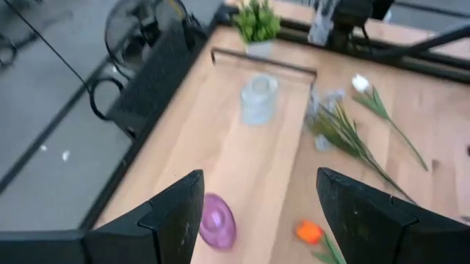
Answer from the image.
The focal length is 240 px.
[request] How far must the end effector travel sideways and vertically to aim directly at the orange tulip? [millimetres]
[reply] 124 to the right; 267 down
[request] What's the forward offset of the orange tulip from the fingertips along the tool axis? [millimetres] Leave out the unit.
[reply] 257
